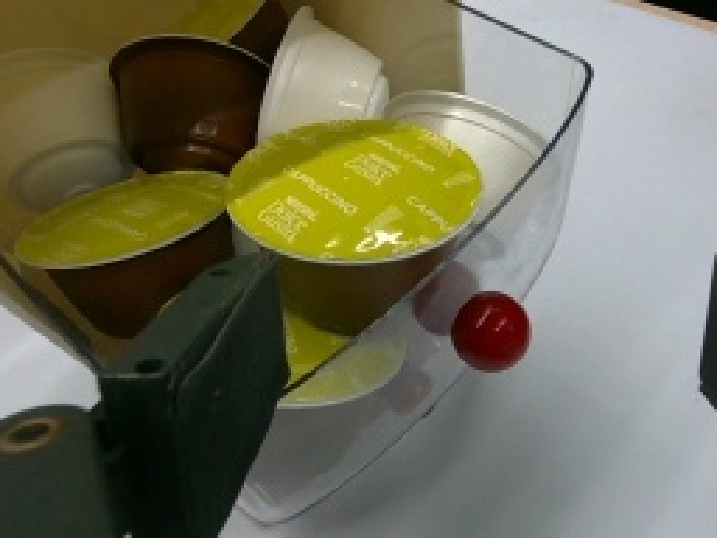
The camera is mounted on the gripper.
Say whether the point at column 693, row 477 is located less than 40 cm from the camera that shot this.
=> yes
Which is farther from the spot the photo was taken from, the point at column 138, row 127 or the small red knob seen at column 491, row 332?
=> point at column 138, row 127
How far from the small red knob seen at column 491, row 332 is the point at column 289, row 54? Measure in centimeters. Number only.
=> 10.1
What's the camera's distance to the point at column 609, row 278? Measure in centimeters. Number only.
=> 28.6
